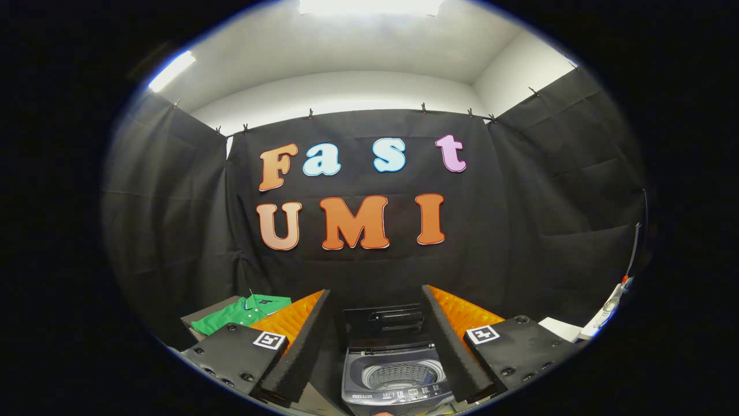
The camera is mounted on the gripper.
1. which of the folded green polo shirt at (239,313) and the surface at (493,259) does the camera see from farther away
The farther one is the surface at (493,259).
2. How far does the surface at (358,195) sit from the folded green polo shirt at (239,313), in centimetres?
Looks like 88.7 cm.
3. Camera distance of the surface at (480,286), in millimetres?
It's 983 mm away.
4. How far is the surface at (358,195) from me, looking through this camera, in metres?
The surface at (358,195) sits about 1.042 m away.
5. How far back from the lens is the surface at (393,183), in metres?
Around 1.058 m.
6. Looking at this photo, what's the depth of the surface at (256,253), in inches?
I'd say 39.3 in.
